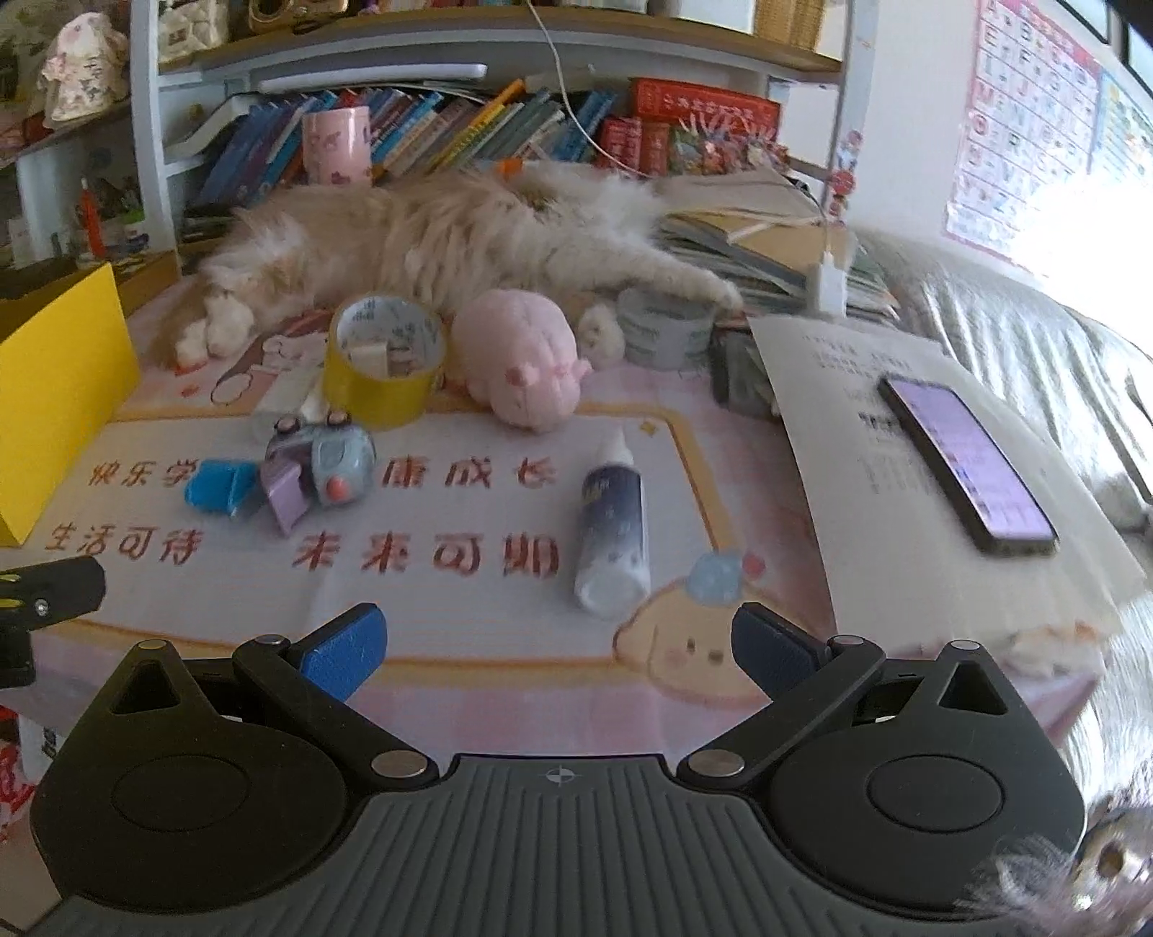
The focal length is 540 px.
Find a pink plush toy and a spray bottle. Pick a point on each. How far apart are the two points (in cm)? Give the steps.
Pink plush toy: pixel (514, 339), depth ≈ 30.2 cm
Spray bottle: pixel (614, 580), depth ≈ 22.0 cm
Difference across the image ≈ 13.1 cm
Depth difference = 30.2 − 22.0 = 8.2 cm
Distance = √(difference across the image² + depth difference²) = √(13.1² + 8.2²) = 15.5 cm
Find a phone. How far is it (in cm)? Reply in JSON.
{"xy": [994, 505], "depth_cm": 22.2}
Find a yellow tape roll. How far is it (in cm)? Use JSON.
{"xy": [370, 320], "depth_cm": 34.7}
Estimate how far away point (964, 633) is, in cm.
18.1
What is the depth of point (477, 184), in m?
0.469
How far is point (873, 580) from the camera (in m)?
0.215
